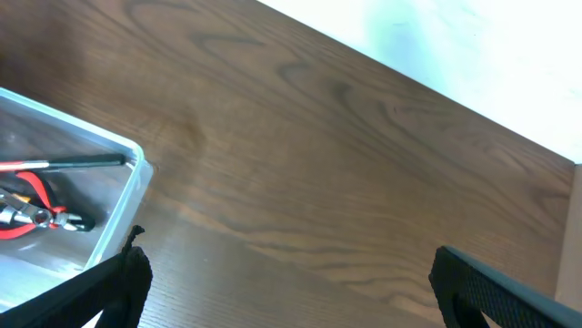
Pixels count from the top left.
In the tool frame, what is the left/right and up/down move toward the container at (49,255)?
Shift 29.2 cm left and 17.9 cm down.
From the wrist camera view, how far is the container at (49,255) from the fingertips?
It's 39.8 cm.
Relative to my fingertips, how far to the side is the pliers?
Looks like 30.5 cm left.
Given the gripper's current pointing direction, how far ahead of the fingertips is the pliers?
20.4 cm along the approach axis.
